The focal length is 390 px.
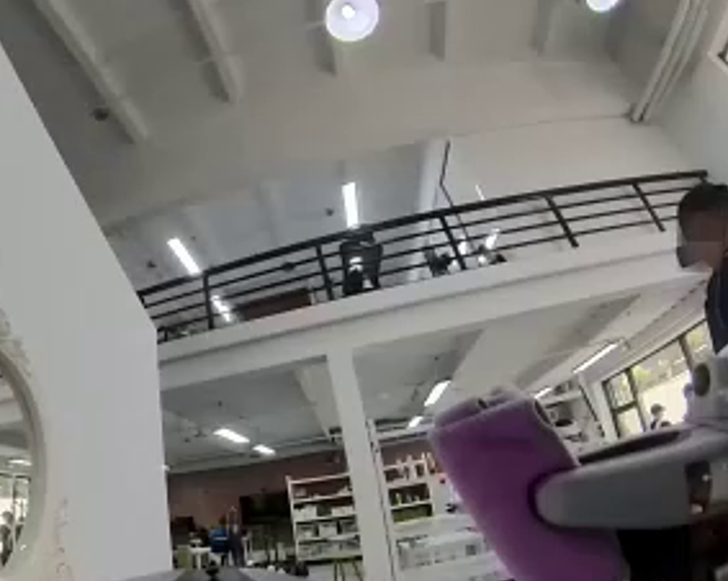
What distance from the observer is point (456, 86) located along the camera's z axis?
5.364 metres

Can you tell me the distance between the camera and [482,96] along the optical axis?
542.1cm

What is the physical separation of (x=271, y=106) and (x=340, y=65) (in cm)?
105.3

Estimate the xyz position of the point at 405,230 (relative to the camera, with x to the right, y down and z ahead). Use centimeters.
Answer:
(49.6, -71.9, 492.1)

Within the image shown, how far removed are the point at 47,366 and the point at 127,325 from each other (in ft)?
2.175

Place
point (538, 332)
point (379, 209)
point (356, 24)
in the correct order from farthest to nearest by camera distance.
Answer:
point (379, 209) → point (538, 332) → point (356, 24)

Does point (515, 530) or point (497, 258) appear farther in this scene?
point (497, 258)

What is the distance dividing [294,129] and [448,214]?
2.226 metres

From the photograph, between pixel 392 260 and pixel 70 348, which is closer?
pixel 70 348

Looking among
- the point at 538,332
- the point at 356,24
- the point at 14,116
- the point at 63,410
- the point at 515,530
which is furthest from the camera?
the point at 538,332

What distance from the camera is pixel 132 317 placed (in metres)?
1.551

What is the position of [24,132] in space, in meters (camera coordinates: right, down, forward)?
(-1.118, -0.646, 1.011)

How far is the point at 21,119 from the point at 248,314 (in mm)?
3194

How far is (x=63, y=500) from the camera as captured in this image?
70.6 cm

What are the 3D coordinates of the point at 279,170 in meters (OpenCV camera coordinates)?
(-1.027, -1.585, 5.047)

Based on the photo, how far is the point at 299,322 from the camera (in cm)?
373.6

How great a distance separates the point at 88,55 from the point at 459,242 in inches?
185.63

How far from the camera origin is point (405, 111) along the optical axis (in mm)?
5278

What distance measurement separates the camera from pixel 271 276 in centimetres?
439.5

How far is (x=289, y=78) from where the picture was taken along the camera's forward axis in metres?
4.989

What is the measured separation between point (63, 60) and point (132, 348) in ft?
14.457

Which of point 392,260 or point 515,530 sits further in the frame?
point 392,260

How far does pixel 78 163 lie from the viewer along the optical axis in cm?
438.6
